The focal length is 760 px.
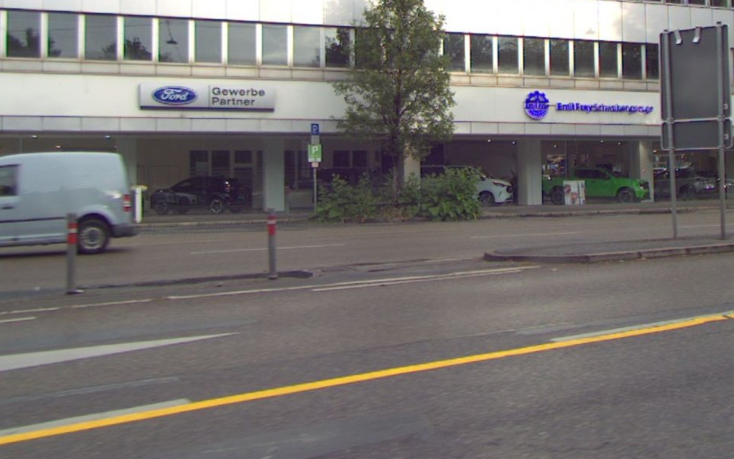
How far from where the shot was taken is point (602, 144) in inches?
2114

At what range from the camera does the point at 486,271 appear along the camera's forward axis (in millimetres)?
9807

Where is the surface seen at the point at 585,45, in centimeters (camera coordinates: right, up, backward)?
(1026, 826, -3447)

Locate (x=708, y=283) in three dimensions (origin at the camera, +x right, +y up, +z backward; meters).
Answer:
(3.96, -0.60, -8.70)

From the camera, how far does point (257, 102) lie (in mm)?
28686

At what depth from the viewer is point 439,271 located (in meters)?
9.85

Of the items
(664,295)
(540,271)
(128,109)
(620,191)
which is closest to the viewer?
(664,295)

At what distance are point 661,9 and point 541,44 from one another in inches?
255

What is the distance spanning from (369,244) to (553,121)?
2079cm

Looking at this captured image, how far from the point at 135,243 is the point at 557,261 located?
7881mm

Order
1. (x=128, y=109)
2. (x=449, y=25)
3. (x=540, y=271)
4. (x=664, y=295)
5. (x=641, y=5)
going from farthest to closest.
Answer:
(x=641, y=5), (x=449, y=25), (x=128, y=109), (x=540, y=271), (x=664, y=295)

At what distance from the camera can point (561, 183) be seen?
109 ft

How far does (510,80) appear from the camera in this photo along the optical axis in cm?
3166

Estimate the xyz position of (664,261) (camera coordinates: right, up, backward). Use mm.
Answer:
(4191, -437, -10550)

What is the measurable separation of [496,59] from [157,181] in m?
26.7

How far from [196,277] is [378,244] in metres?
4.45

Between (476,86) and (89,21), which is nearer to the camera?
(89,21)

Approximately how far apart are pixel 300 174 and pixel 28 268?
90.0 feet

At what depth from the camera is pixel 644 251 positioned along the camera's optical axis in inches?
459

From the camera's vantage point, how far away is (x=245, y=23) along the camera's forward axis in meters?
32.0

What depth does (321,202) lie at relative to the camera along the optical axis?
1071 inches

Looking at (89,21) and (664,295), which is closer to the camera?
(664,295)
